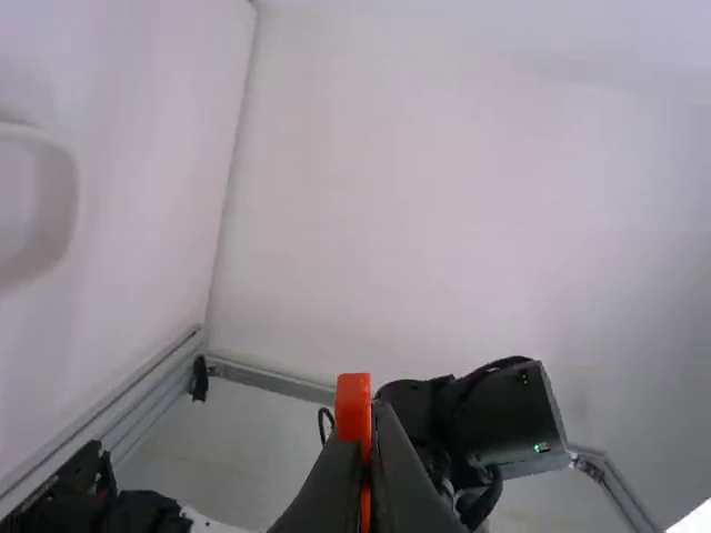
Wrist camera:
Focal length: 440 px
Of pixel (x=56, y=157) and pixel (x=686, y=390), the camera is farther from pixel (x=686, y=390).
Looking through the camera, pixel (x=239, y=183) is about 953 mm away.
Pixel (x=506, y=74) lies at roughly 876 mm from the camera.
